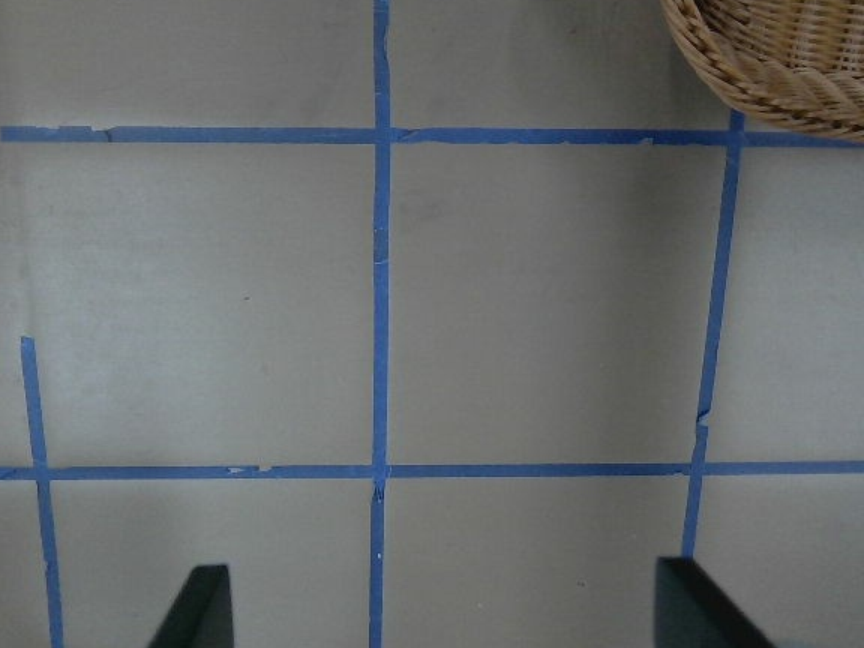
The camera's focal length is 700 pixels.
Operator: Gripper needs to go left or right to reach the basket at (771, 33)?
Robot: Right!
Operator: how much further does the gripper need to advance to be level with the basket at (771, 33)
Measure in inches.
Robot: The basket at (771, 33): 12.0 in.
